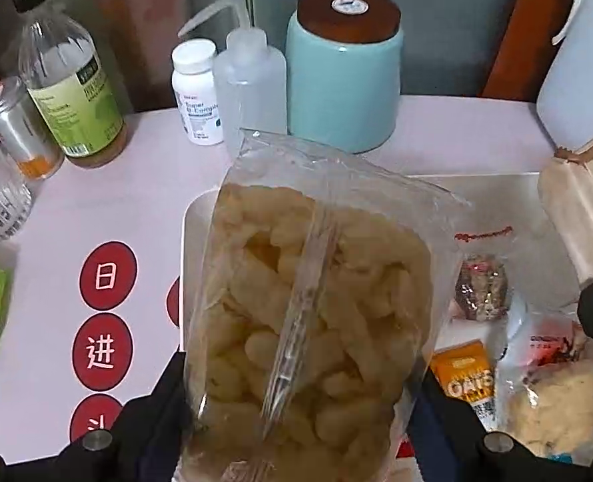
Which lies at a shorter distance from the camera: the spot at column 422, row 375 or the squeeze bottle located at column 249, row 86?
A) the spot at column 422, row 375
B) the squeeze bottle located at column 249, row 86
A
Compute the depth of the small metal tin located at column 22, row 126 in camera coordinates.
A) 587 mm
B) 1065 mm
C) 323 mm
C
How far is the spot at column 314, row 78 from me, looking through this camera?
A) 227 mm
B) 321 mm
B
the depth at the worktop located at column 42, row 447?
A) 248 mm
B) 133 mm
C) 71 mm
A
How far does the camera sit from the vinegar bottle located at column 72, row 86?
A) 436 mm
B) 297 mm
B
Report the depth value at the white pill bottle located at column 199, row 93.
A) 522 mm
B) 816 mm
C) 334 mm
C
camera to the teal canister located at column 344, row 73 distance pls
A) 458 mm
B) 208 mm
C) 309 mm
C
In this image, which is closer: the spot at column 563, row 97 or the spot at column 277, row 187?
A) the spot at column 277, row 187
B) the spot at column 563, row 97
A
